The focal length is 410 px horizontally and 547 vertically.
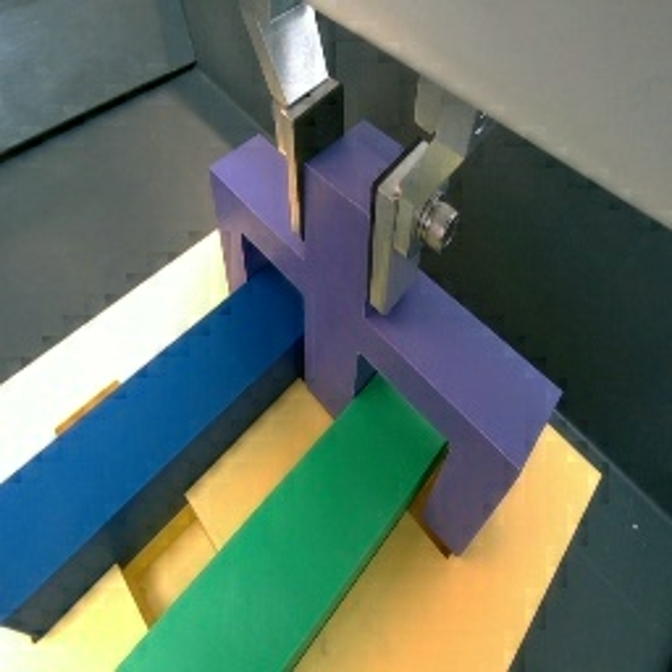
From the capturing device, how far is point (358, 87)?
31.0cm

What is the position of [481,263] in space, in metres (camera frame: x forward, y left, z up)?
(0.290, -0.109, 0.038)

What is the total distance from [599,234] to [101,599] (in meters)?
0.286

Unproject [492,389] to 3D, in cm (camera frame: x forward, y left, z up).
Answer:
(13.3, -5.3, -1.3)

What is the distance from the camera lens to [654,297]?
0.223 metres

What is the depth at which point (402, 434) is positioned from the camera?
0.175 meters

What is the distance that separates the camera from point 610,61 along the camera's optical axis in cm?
5.6

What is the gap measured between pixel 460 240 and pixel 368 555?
19.6 cm

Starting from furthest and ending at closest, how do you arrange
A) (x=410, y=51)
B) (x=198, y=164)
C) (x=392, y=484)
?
(x=198, y=164) → (x=392, y=484) → (x=410, y=51)

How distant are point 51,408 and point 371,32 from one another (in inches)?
7.94

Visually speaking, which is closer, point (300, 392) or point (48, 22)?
point (300, 392)

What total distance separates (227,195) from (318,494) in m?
0.104

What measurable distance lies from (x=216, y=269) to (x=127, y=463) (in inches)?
4.33

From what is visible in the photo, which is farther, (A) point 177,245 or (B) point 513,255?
(A) point 177,245

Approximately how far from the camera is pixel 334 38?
30.9cm

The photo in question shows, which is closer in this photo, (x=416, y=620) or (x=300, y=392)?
(x=416, y=620)

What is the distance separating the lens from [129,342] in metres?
0.220

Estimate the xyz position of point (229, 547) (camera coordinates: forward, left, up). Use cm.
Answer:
(15.0, 3.6, -5.9)

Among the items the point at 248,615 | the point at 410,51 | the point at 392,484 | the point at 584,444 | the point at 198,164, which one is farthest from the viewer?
the point at 198,164

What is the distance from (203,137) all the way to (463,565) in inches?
14.01

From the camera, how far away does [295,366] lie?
0.207 meters

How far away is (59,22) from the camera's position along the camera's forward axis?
383 millimetres

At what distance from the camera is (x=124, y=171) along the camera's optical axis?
366 mm
